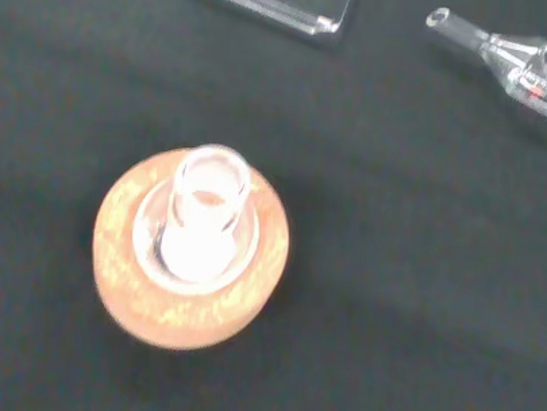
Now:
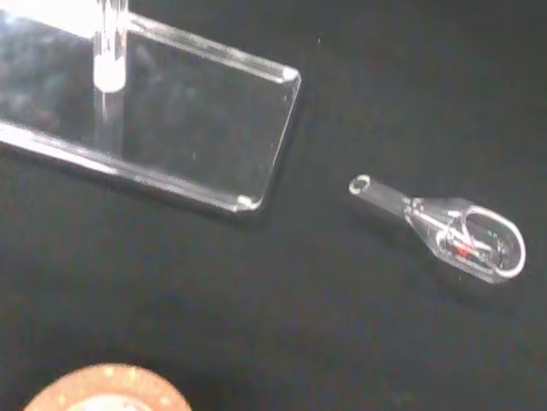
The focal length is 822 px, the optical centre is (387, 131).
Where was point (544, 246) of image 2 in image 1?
out of view
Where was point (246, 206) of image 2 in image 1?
[325, 27]
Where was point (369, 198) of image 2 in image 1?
[445, 31]
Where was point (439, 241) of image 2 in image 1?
[513, 79]
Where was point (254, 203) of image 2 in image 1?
[333, 25]
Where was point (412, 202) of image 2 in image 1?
[490, 37]
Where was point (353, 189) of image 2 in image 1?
[430, 21]
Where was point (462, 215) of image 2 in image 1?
[540, 53]
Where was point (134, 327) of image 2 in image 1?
[217, 129]
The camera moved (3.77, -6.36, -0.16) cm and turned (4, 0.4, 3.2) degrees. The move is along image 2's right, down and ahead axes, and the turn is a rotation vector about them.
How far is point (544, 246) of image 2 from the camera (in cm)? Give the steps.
Same point in image 1: out of view, so can't triangulate
Depth ≈ 49.3 cm
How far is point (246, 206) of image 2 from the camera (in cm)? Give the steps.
Same point in image 1: (325, 27)
Lens distortion: small
Without the rotation = (325, 27) rotated by (-4, -0.4, -3.2) degrees = (316, 89)
Disparity in y = 89 - 206 = -117 px
Pixels from centre = 89 - 131 = -42 px
Depth = (focal length × move down - pixels from centre × move ahead) / disparity = (822 × (-6.36) - (-42) × (-0.16)) / (-117) = (-5227.92 - 6.72) / (-117) = -5234.64 / (-117) = 44.7 cm
